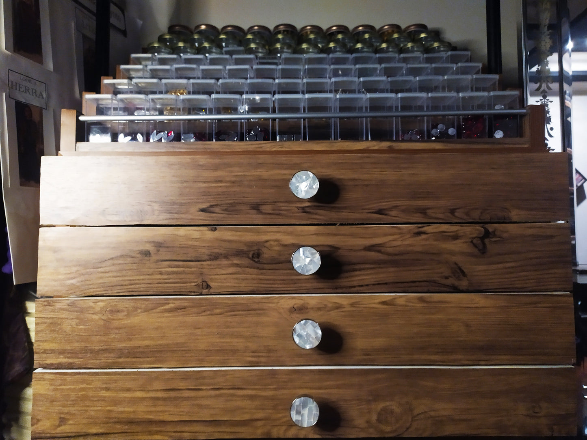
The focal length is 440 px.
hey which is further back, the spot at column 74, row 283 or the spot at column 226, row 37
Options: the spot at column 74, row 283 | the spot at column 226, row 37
the spot at column 226, row 37

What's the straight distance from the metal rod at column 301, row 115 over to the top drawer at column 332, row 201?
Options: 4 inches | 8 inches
4 inches

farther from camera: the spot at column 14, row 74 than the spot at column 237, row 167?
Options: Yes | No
Yes

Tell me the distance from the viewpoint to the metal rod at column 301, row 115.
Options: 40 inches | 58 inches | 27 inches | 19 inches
19 inches

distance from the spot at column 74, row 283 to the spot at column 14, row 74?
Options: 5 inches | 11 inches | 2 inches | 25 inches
11 inches

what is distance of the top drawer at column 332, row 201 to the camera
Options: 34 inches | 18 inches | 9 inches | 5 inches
18 inches

